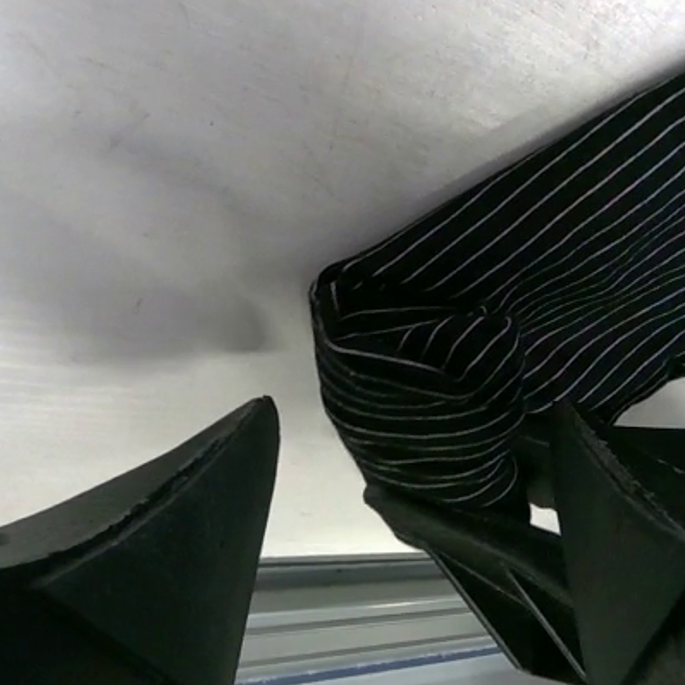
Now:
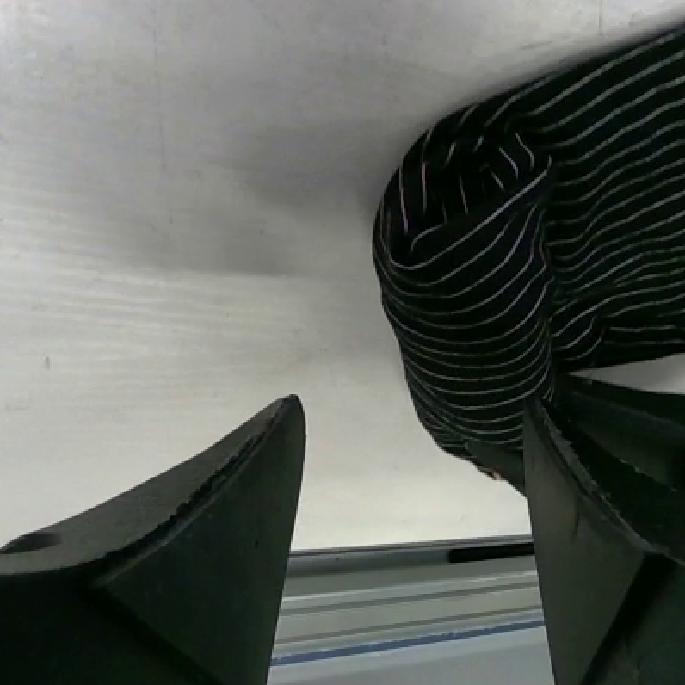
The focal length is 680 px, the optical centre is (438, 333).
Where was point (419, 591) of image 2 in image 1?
[424, 607]
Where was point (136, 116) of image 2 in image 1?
[340, 12]
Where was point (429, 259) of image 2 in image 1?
moved
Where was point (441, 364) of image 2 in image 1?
moved
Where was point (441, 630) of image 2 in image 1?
[430, 652]
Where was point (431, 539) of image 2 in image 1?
hidden
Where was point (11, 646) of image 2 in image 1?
on the gripper
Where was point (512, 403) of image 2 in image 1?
moved
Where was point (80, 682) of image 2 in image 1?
on the gripper
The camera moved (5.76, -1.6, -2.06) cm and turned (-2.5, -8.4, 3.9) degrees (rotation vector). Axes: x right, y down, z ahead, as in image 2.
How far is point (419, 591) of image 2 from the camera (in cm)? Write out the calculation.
Match in image 1: (424, 607)
Lens distortion: small
Corrected for the turn = (424, 607) rotated by (2.5, 8.4, -3.9) degrees = (541, 572)
Parallax in x = 541 - 419 = 122 px
Pixels from centre = 541 - 438 = 103 px
Depth = (focal length * move right - pixels from centre * move ahead) / parallax = (680 * 5.76 - 103 * (-2.06)) / 122 = (3916.8 - (-212.18)) / 122 = 4128.98 / 122 = 33.8 cm
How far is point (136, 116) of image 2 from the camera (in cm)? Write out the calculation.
Match in image 1: (340, 12)
Lens distortion: small
Corrected for the turn = (340, 12) rotated by (2.5, 8.4, -3.9) degrees = (417, -17)
Parallax in x = 417 - 136 = 281 px
Pixels from centre = 417 - 438 = -21 px
Depth = (focal length * move right - pixels from centre * move ahead) / parallax = (680 * 5.76 - (-21) * (-2.06)) / 281 = (3916.8 - 43.26) / 281 = 3873.54 / 281 = 13.8 cm
